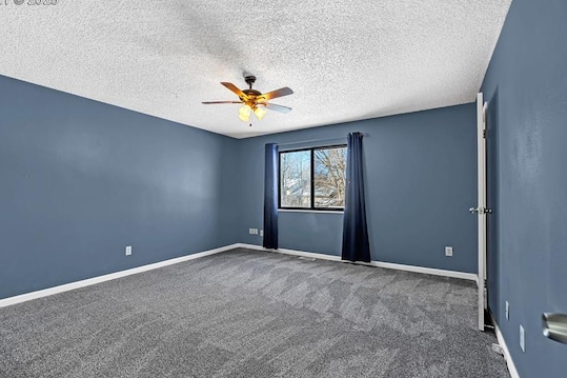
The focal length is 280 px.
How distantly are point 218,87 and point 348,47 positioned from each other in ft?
5.07

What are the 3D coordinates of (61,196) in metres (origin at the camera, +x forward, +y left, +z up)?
(3.24, 2.67, -0.09)

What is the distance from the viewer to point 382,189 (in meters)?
4.57

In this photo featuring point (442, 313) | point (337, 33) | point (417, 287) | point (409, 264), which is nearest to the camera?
point (337, 33)

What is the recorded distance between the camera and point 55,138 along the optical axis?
319 centimetres

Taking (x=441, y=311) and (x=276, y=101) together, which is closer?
(x=441, y=311)

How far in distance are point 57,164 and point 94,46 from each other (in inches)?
66.2

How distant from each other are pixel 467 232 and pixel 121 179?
4815 millimetres

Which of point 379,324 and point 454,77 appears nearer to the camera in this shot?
point 379,324

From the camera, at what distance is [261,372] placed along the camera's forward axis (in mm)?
1809

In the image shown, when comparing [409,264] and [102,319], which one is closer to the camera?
[102,319]

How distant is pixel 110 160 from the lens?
12.4 ft

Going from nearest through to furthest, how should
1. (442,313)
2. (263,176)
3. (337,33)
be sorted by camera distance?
(337,33)
(442,313)
(263,176)

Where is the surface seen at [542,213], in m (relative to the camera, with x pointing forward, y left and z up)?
(1.34, -1.14, -0.11)

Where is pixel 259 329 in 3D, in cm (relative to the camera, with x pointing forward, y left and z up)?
(239, 21, -119)

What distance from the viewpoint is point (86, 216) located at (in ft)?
11.4

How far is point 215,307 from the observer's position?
281 centimetres

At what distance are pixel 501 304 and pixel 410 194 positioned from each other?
2267 mm

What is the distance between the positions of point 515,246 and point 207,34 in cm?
253

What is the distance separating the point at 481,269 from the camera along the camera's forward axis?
2.42m

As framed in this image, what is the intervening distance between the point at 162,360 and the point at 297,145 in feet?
13.8

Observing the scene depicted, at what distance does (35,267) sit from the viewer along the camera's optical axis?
9.77 feet

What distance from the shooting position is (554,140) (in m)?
1.20
